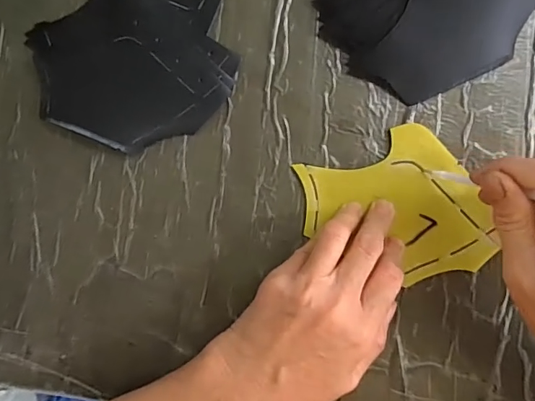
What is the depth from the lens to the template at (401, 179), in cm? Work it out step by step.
Edge pixels: (302, 233), (467, 171)
Real size parallel to the image plane ≈ 12.3 cm
Size in the image = √((467 - 302)² + (233 - 171)²) = 176 px
Focal length ≈ 460 px
Distance = focal length × real size / size in the image = 460 × 12.3 / 176 = 32.1 cm
